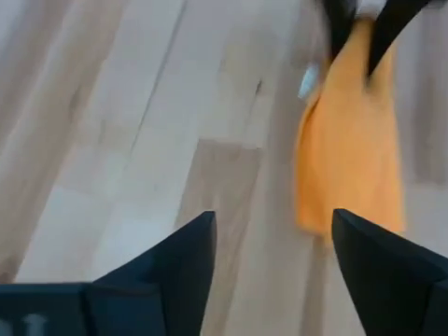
> For the spot at [113, 123] and the towel @ [349, 159], how much farther from the camera is the first?
0.039 m
> Tell me how far into the scene the spot at [182, 163] sits, measured from the camera.
0.221 m
> Say how far the spot at [89, 83] is from the towel @ [349, 159].
0.206 m
> Where along the depth axis is the spot at [425, 75], counting from the camera?
0.234 m
